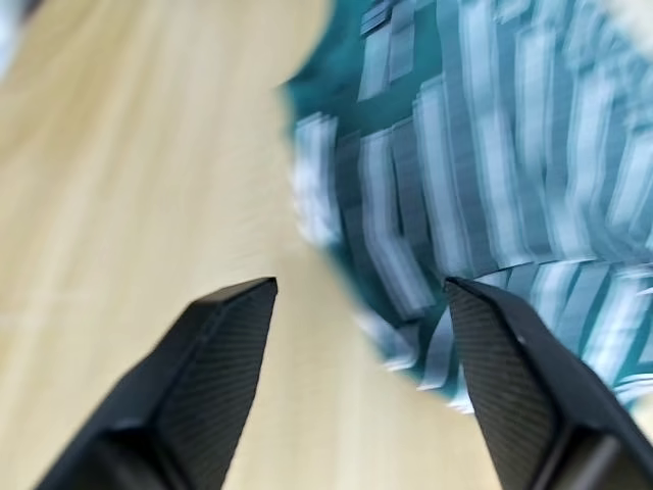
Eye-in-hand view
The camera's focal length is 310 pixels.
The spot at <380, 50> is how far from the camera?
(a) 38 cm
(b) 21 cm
b
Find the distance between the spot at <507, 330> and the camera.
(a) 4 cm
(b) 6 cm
b
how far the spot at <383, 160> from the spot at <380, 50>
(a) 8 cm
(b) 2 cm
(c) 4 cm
a
